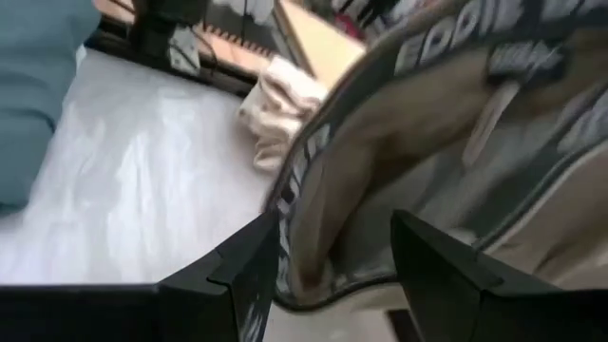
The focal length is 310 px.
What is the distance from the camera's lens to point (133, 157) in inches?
15.51

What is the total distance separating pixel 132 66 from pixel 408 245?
0.54 metres

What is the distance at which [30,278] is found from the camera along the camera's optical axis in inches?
10.37

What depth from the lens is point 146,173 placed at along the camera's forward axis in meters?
0.39

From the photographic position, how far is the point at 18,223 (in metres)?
0.28

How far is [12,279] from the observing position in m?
0.26

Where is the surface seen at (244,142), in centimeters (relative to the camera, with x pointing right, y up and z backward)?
(-10.7, 5.2, -54.9)

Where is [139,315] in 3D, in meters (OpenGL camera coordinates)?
(-0.019, -0.017, -0.036)

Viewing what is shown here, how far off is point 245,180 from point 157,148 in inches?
5.47

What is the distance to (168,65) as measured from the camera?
0.51m

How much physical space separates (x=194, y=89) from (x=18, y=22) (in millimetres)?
263

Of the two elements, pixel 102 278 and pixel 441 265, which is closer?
pixel 441 265

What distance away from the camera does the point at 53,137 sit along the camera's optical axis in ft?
1.13

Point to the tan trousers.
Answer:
(446, 124)

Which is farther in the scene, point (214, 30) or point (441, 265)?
point (214, 30)

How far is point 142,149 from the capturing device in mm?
410

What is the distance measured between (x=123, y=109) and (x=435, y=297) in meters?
0.48

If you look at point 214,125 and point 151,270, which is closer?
point 151,270
